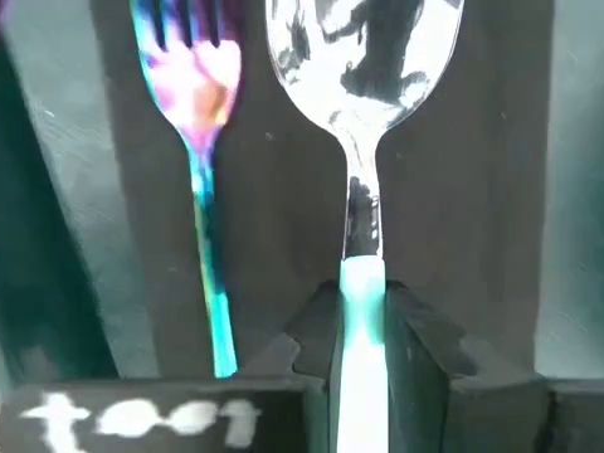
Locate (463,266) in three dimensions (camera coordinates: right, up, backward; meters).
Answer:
(0.052, -0.013, -0.128)

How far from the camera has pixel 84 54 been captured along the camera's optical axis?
10.6 cm

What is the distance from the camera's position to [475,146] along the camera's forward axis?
12.0 centimetres

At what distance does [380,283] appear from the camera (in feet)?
0.32

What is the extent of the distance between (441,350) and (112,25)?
10.7 cm

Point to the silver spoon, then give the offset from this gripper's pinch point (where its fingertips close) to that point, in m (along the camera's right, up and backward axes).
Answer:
(357, 76), offset (-0.004, 0.055, 0.014)

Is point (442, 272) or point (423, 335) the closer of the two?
point (423, 335)

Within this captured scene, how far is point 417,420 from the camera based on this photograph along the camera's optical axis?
76mm

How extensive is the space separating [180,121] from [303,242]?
0.153 ft

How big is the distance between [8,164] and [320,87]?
0.08m

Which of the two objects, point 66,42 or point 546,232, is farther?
point 546,232

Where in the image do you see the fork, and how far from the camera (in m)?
(203, 115), 0.106 m

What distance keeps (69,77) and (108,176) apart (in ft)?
0.09

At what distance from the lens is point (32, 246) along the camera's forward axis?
4.26 inches

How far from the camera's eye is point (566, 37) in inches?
4.55

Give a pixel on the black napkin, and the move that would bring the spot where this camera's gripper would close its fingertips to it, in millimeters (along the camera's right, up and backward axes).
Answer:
[290,227], offset (-21, 20, -11)

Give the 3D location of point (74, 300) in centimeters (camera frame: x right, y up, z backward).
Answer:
(-6.2, -2.0, -11.6)

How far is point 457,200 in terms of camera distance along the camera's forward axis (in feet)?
0.40

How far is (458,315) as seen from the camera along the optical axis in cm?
13.2

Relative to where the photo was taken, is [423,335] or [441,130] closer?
[423,335]
